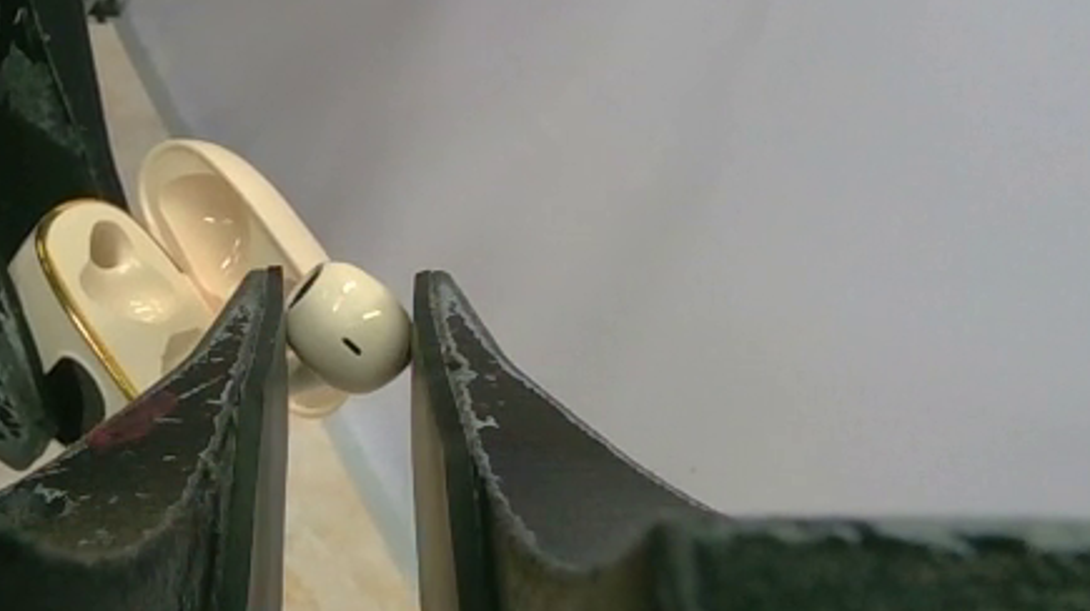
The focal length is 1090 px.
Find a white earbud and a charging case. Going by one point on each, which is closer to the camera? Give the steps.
White earbud: pixel (344, 321), depth ~ 12.7 cm
Charging case: pixel (124, 281), depth ~ 17.2 cm
Depths: 12.7 < 17.2
Closer: white earbud
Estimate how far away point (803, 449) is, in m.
0.521
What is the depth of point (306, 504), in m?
0.076
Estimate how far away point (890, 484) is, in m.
0.492
